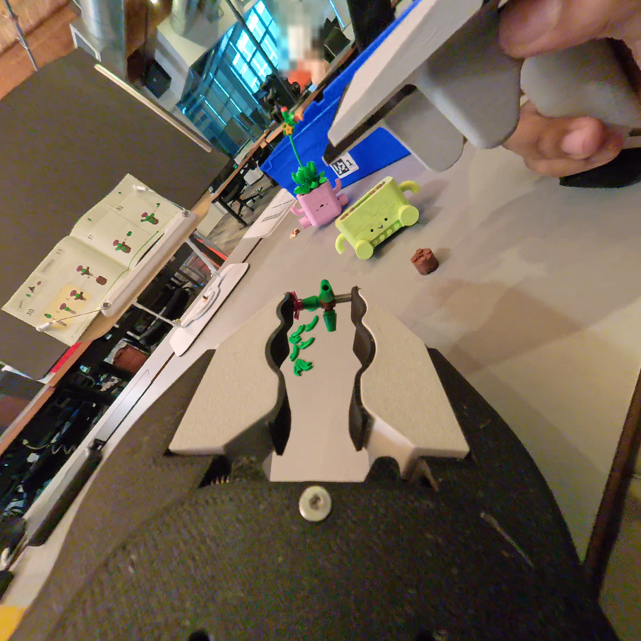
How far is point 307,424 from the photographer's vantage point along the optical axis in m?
0.20

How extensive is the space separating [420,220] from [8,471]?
7.240 feet

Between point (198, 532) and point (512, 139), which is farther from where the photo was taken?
point (512, 139)

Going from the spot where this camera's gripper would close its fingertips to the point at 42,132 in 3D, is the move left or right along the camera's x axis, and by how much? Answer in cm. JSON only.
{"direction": "left", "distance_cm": 42.8}

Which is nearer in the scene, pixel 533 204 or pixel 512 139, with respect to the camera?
pixel 512 139

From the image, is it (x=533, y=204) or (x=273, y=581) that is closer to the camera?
(x=273, y=581)

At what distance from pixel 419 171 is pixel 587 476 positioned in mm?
311

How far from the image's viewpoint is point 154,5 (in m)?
4.59

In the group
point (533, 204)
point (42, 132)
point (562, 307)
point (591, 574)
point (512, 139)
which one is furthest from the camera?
point (42, 132)

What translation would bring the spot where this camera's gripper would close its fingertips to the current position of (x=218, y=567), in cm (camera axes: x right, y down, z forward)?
(-1.6, 5.4, -11.0)

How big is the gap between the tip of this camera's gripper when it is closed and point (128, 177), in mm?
482

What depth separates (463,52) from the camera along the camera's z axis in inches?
4.06

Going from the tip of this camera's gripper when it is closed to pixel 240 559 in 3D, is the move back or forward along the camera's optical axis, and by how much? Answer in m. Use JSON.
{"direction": "back", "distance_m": 0.109}

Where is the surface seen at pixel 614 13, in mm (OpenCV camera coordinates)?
(101, -106, 93)

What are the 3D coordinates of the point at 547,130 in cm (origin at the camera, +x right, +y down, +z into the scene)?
(11.7, -9.8, 13.9)

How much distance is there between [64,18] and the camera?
11.519 ft

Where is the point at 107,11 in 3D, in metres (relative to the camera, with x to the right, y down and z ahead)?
(-2.427, -3.522, 3.062)

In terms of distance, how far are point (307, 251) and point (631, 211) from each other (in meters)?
0.31

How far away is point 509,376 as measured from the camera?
131 millimetres

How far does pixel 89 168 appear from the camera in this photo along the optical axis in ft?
1.40

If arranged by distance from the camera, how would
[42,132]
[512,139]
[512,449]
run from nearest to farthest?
[512,449] < [512,139] < [42,132]

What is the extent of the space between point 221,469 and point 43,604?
1.20 inches

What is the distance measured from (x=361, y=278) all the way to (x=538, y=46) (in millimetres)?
176

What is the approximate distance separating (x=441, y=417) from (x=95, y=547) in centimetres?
7.6

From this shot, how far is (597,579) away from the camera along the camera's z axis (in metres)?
0.08

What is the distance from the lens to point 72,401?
1.72 meters

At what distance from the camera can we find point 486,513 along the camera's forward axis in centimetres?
5.2
